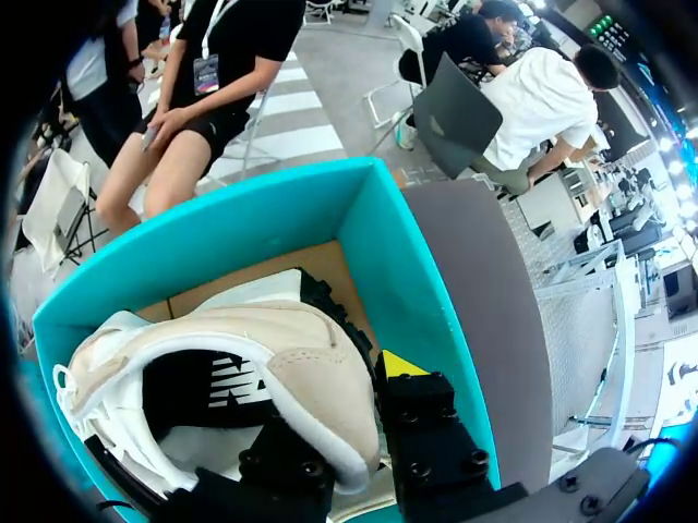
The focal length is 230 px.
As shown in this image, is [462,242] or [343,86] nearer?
[462,242]

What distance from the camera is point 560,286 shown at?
100.7 centimetres

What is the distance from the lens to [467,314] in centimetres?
29.6

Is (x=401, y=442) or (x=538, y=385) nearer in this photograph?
(x=401, y=442)

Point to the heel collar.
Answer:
[317, 376]

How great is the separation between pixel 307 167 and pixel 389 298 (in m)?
0.114

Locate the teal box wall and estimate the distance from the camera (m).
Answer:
(382, 263), 0.171 m

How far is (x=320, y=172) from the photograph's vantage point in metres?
0.120

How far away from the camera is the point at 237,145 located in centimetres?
103.4

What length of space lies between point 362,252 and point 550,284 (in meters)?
1.542

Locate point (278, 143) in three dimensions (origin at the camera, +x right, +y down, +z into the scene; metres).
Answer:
(-0.506, -0.733, 1.139)

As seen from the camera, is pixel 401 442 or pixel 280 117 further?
pixel 280 117

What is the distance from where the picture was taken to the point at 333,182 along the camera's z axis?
5.32 inches

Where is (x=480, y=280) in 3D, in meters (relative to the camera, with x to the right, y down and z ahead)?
(0.174, 0.019, 0.316)

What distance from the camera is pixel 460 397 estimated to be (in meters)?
0.125

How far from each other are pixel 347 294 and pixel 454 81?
75.2 centimetres

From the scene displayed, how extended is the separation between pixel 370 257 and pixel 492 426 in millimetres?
340

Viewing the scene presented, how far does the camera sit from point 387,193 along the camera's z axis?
0.428ft

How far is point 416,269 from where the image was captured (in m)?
0.132
